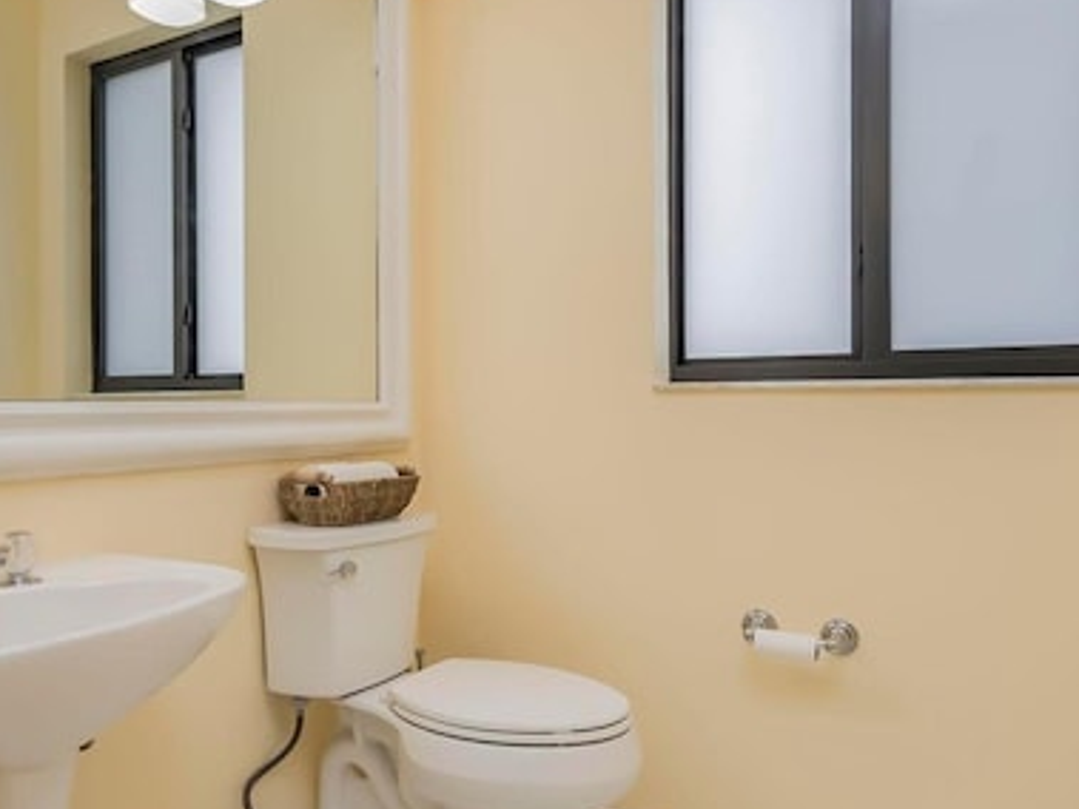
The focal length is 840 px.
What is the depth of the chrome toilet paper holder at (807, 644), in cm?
158.5
